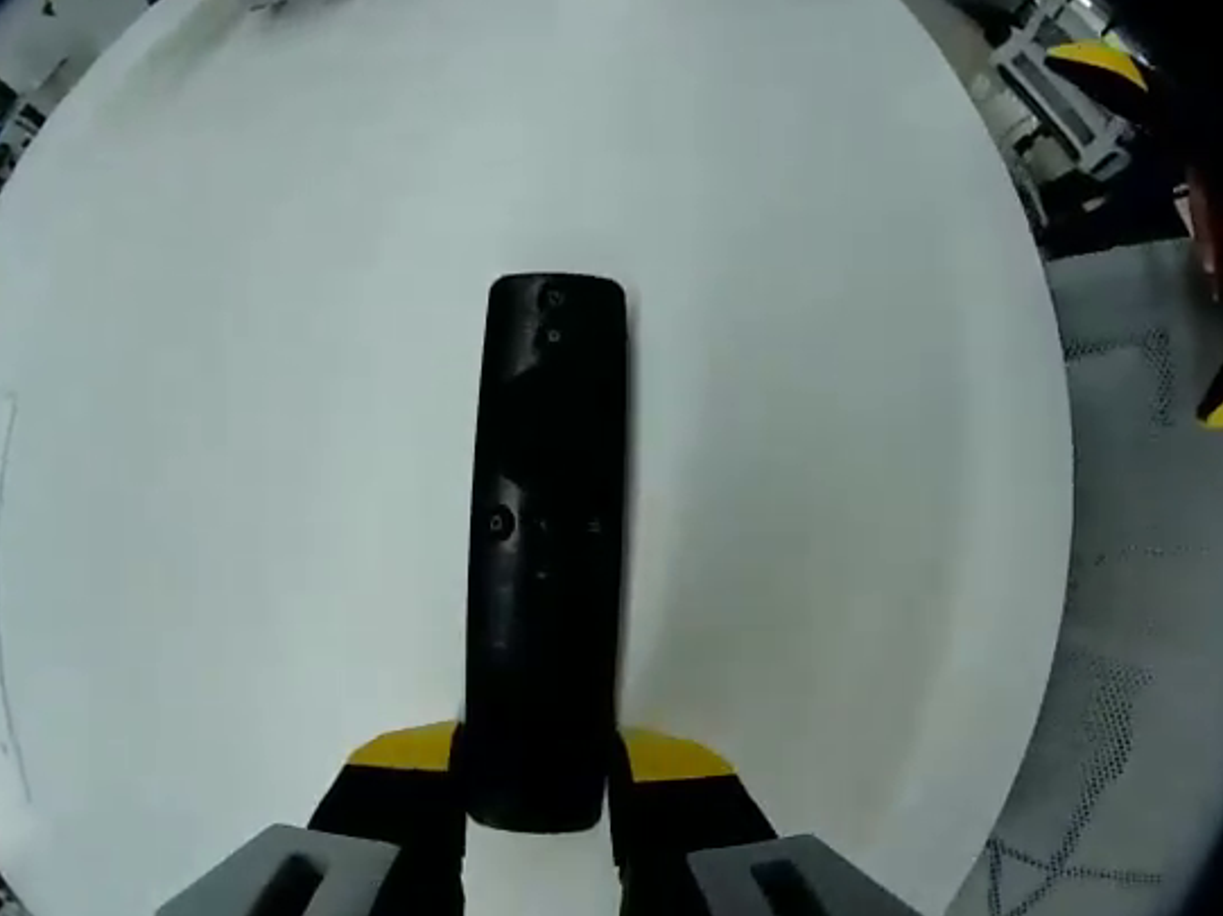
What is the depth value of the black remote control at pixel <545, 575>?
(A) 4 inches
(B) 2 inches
A
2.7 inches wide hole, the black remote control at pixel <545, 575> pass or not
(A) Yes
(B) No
A
